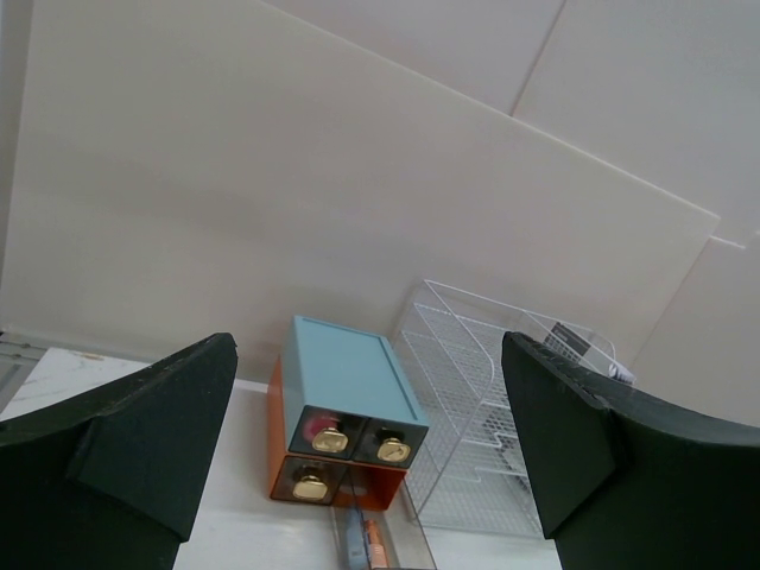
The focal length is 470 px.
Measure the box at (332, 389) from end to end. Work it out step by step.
True size ≈ 18.4 cm
Opposite edges: (282, 382), (417, 401)
Size in the image = sqrt((417 - 282)^2 + (401 - 382)^2) = 136 px
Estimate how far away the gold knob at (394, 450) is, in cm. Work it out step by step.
True size ≈ 4.0 cm
Opposite edges: (378, 450), (410, 450)
Size in the image = 410 - 378 = 32 px
Depth = focal length * true size / size in the image = 470 * 4.0 / 32 = 58.8 cm
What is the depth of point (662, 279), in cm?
95.3
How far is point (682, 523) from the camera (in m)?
0.06
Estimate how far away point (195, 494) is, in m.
0.12
